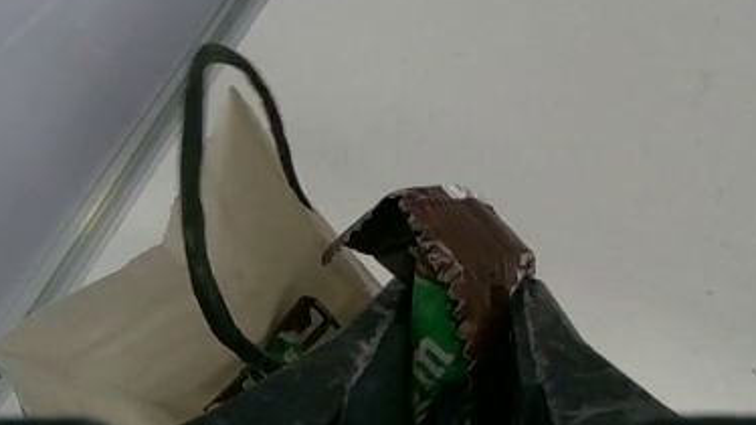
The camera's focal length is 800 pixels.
**Question:** Tell me how far into the scene the brown packet sits, measured from the camera. Write numbers in words.
**Answer:** thirteen centimetres

